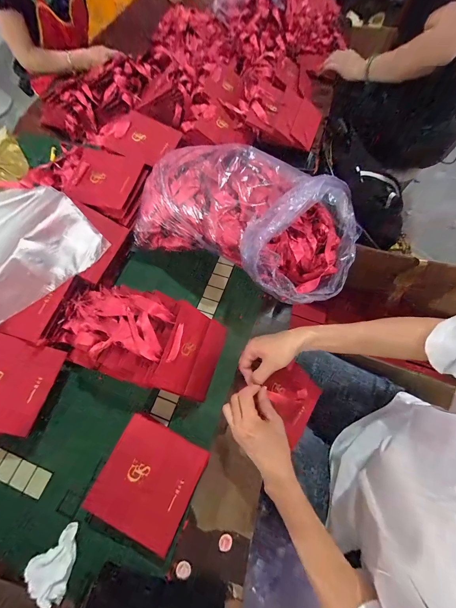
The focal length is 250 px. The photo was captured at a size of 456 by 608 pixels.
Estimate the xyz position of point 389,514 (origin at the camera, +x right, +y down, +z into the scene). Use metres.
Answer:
(0.177, 0.231, 0.280)

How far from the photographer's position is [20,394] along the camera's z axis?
0.414 meters

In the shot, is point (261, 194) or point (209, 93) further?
point (209, 93)

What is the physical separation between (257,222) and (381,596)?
50.2cm

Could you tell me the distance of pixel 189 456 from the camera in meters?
0.409

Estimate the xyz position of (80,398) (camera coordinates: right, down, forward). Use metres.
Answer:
(-0.274, 0.175, 0.473)

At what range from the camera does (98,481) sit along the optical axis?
378 millimetres

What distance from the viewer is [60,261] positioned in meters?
0.479

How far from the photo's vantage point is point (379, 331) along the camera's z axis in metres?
0.401

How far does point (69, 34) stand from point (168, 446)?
1311 mm

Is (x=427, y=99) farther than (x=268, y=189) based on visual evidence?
Yes

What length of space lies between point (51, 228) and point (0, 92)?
2004 millimetres

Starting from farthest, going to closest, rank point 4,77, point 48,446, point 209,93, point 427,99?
point 4,77, point 427,99, point 209,93, point 48,446

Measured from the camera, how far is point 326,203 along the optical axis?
48.3 centimetres

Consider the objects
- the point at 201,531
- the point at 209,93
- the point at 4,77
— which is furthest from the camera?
the point at 4,77

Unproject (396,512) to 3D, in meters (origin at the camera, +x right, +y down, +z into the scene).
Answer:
(0.180, 0.222, 0.273)

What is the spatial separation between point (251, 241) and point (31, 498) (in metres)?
0.557

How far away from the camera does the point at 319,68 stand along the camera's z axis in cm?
83.6

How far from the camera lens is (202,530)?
0.398 meters

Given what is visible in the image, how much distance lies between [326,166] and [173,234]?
1.654 ft

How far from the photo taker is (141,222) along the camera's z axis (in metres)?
0.542

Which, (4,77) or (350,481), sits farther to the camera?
(4,77)

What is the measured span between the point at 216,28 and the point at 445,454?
124.0cm
